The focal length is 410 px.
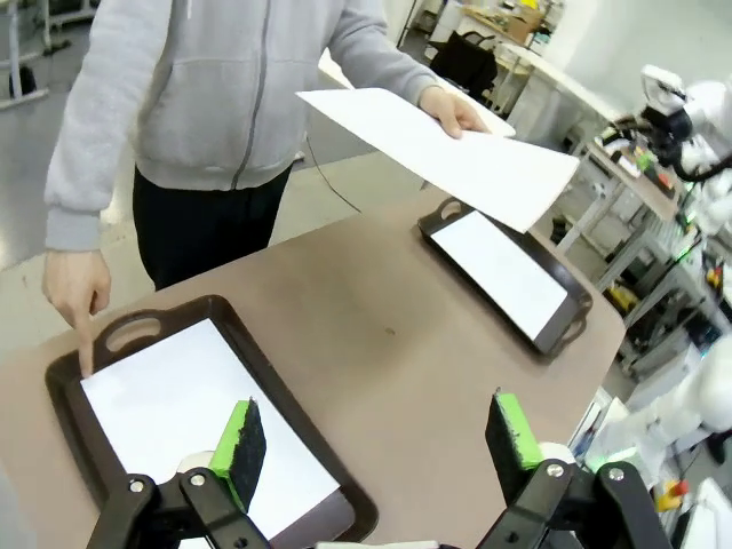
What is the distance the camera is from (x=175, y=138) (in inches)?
22.83

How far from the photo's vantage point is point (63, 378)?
0.430m

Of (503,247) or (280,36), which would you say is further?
(503,247)

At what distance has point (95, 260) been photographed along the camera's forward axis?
41.8 centimetres

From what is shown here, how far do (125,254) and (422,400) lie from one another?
1533mm

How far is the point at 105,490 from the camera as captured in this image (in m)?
0.369

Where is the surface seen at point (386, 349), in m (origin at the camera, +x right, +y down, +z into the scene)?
(0.039, 0.111, 0.645)

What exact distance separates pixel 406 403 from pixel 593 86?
183.62 inches

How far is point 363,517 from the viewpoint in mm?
454

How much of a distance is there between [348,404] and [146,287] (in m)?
1.311

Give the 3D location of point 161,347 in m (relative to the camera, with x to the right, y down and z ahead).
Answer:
(-0.273, 0.094, 0.517)

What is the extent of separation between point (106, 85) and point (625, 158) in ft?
7.767

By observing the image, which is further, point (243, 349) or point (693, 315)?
point (693, 315)

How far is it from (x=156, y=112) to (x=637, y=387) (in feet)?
8.632

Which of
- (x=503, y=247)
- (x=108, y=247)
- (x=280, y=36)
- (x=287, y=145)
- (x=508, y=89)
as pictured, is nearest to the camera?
(x=280, y=36)

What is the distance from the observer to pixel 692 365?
1.645 m

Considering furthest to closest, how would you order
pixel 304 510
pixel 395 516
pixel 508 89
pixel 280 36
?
1. pixel 508 89
2. pixel 280 36
3. pixel 395 516
4. pixel 304 510

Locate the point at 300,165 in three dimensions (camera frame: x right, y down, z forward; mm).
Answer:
(-370, -689, 2432)

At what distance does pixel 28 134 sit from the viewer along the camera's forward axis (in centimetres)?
187.4

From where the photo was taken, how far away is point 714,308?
63.38 inches

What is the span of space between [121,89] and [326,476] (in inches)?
20.89

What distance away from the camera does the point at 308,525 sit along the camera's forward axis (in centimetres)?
43.6

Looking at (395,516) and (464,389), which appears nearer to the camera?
(395,516)
